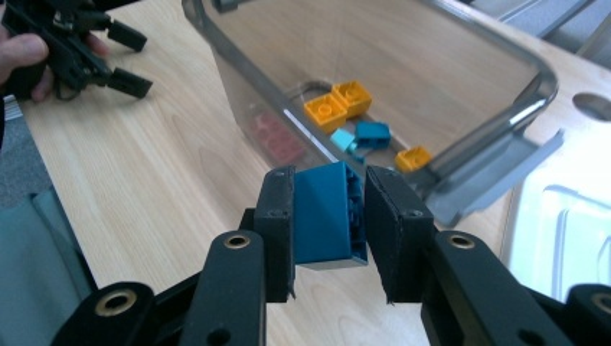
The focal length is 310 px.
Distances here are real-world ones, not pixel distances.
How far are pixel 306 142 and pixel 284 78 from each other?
221mm

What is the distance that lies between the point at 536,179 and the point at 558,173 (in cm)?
2.5

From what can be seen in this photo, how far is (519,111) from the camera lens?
6.65 inches

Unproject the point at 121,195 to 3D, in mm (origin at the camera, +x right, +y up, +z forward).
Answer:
(-165, -20, 281)

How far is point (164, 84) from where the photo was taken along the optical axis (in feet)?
1.210

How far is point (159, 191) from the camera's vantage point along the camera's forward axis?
285mm

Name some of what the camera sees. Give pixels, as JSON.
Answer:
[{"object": "dark teal plastic toy brick", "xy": [327, 212]}]

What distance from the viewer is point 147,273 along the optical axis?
9.50 inches

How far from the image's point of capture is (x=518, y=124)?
16.7cm

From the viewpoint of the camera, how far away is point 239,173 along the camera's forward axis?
0.975 ft

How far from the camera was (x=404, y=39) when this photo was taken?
0.270 meters

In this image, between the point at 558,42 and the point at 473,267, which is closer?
the point at 473,267

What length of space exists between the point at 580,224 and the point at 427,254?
283mm

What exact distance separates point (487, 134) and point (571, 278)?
0.545 ft

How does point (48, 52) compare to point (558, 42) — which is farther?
point (558, 42)

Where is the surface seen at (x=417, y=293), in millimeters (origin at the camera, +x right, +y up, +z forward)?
(27, -29, 75)

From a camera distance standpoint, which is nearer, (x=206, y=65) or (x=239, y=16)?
(x=239, y=16)

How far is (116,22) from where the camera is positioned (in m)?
0.371
